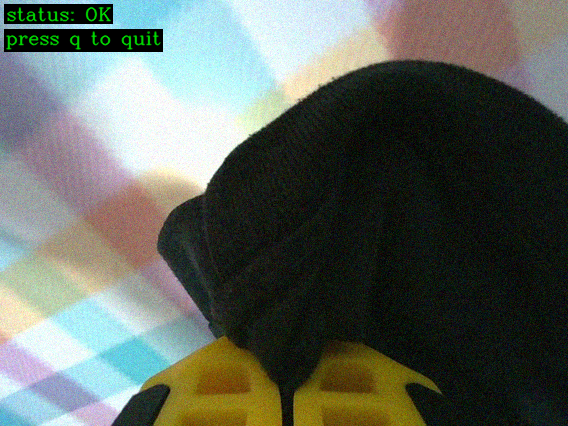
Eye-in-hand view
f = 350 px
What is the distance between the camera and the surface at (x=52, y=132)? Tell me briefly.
Looks like 33 cm.
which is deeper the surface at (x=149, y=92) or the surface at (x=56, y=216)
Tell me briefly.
The surface at (x=56, y=216), I'd say.
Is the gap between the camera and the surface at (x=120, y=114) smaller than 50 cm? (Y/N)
Y
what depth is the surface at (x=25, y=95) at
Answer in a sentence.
It's 32 cm away.
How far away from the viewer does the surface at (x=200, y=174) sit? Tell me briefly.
Roughly 35 cm from the viewpoint.
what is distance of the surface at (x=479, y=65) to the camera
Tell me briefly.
About 28 cm from the camera.
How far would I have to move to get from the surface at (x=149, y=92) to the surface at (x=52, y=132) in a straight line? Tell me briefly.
Best guess: 11 cm.
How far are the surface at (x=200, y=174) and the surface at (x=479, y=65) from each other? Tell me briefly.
Roughly 26 cm.
